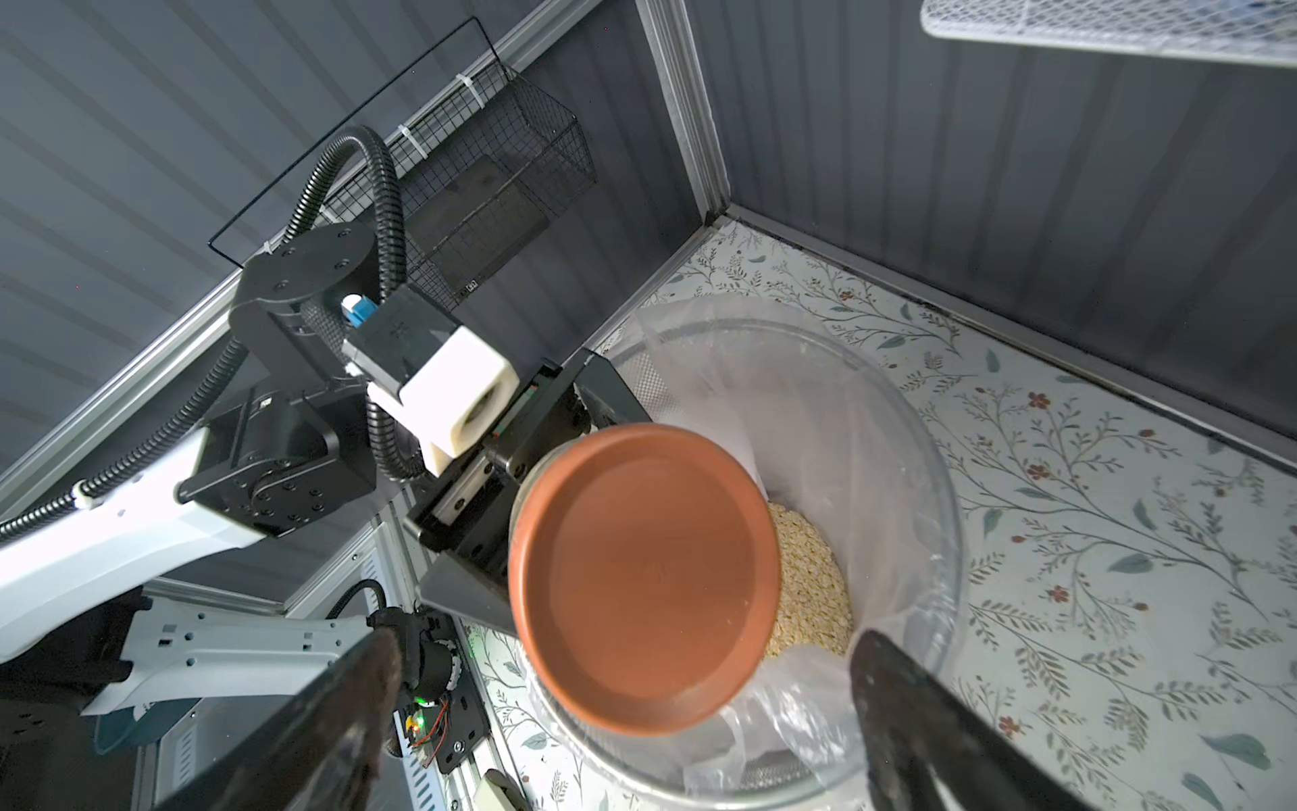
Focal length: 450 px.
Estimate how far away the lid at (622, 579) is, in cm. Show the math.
Physical span: about 7.7 cm
Endpoints: (509, 579), (779, 579)
Apparent span = 779 - 509 = 270 px
Distance = focal length * physical span / apparent span = 450 * 7.7 / 270 = 12.8 cm
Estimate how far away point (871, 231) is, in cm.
60.9
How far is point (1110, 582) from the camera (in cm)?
39.0
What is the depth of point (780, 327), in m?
0.301
